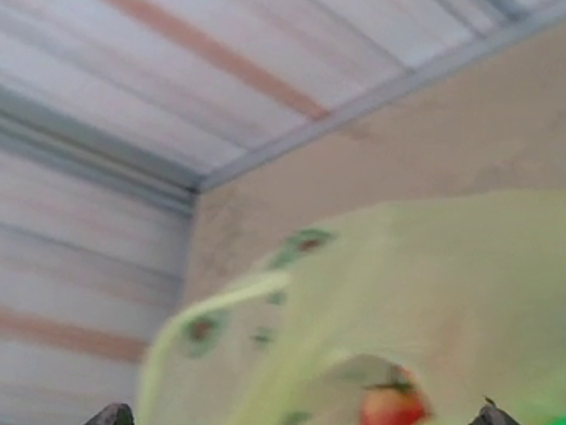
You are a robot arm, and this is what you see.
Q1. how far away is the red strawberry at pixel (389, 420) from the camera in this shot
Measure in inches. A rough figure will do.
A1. 19

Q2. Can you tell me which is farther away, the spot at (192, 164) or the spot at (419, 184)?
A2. spot at (192, 164)

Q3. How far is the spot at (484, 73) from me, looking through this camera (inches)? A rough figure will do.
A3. 23

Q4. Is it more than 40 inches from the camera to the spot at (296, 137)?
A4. No

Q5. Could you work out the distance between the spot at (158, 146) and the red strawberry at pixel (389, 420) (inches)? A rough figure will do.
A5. 22

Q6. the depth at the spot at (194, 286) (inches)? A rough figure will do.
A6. 34

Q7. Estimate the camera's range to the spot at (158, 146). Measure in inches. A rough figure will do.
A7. 36

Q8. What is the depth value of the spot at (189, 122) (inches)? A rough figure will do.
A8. 33

